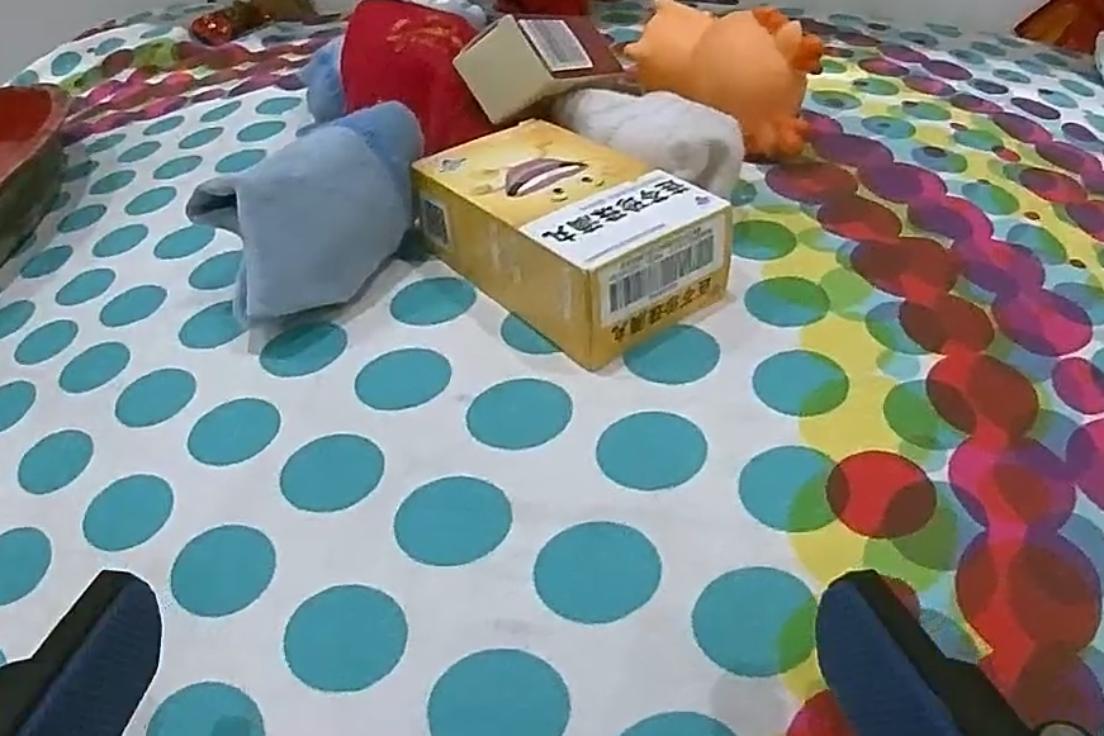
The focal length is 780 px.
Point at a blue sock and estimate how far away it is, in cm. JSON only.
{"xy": [325, 209], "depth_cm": 20.9}
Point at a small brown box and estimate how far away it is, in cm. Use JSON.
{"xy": [522, 61], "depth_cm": 24.4}
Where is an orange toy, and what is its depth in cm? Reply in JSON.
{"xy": [747, 66], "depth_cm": 26.0}
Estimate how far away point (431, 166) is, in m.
0.23
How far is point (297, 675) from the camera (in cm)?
13.7
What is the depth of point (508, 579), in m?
0.15
